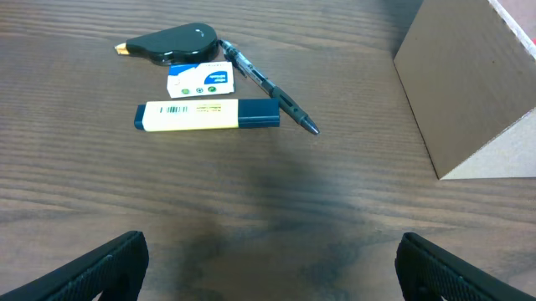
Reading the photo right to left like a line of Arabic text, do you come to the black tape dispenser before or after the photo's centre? after
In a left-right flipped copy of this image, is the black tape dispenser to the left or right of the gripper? right
